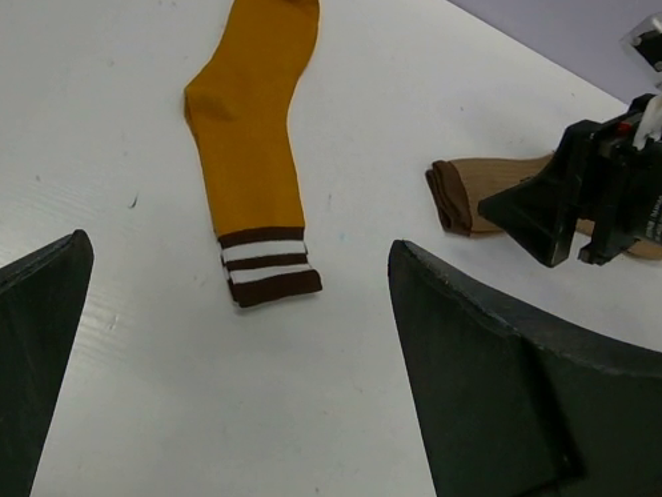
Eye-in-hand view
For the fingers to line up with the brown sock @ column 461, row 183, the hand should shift 19.7 cm to the right.
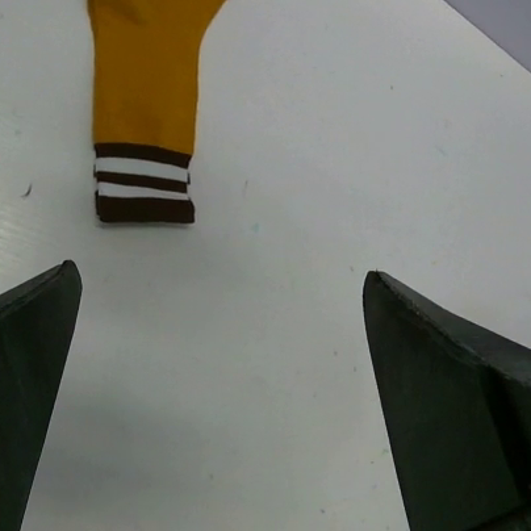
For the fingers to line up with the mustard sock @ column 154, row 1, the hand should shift 6.5 cm to the left.
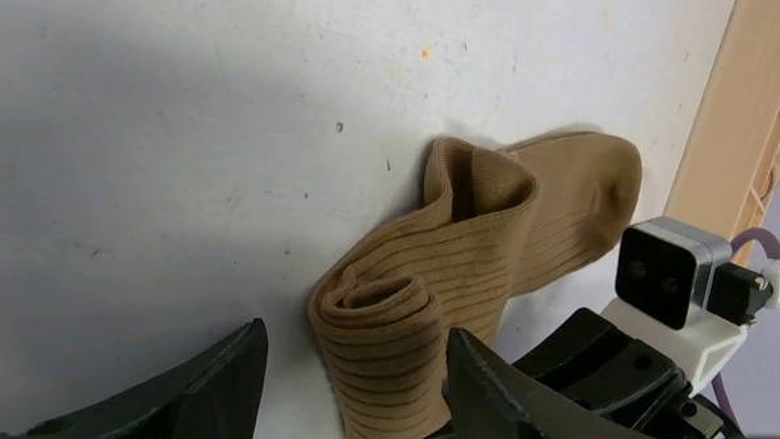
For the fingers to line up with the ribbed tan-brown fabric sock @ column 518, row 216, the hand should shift 5.7 cm to the right.
